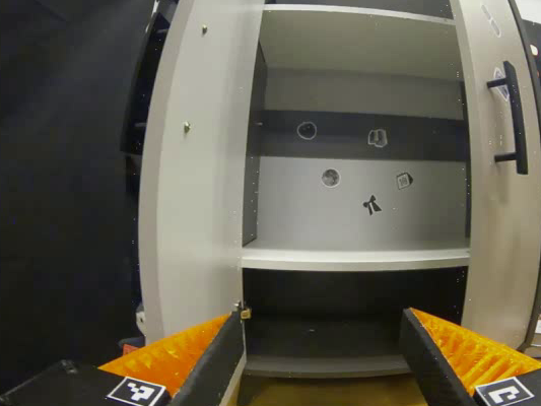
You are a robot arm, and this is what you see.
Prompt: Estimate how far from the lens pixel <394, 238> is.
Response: 26.7 inches

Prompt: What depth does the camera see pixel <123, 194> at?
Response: 38.1 inches

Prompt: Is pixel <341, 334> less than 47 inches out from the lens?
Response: Yep

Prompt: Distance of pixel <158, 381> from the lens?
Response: 3.6 inches

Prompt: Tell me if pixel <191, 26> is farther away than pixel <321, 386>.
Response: Nope

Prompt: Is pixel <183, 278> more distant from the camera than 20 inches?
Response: Nope

